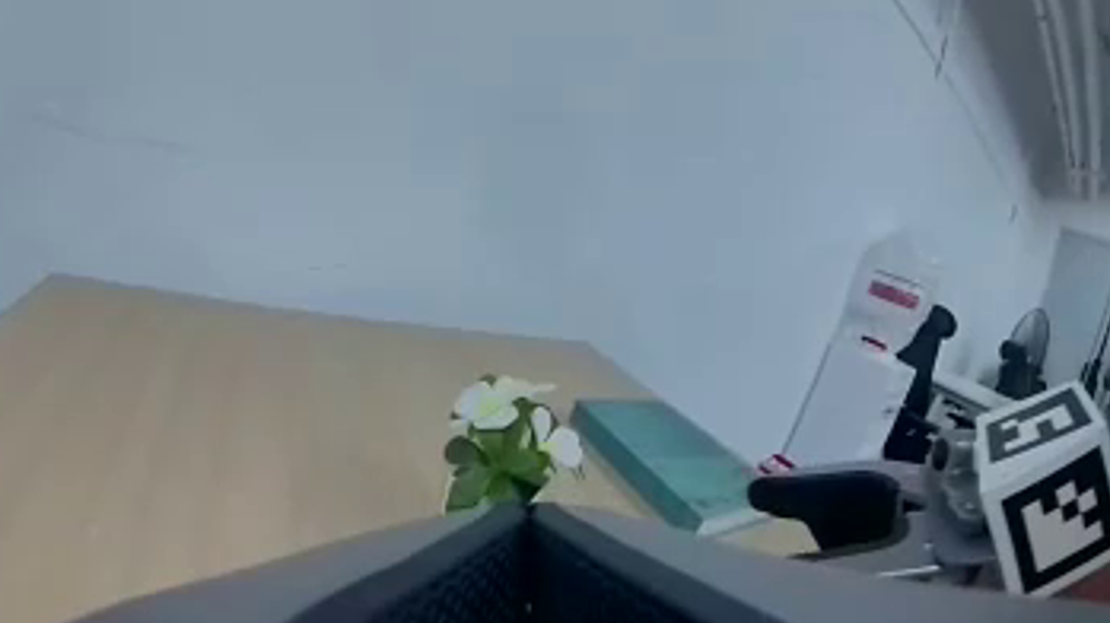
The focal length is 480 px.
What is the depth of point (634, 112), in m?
0.982
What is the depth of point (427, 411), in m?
0.579
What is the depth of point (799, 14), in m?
1.121
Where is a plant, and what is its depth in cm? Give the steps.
Location: (507, 437)
Opposite edges: (446, 445), (577, 445)
Size in pixels = 577 - 446 = 131 px
Physical size ≈ 9.8 cm
Distance = focal length · physical size / size in pixels = 480 · 9.8 / 131 = 35.9 cm
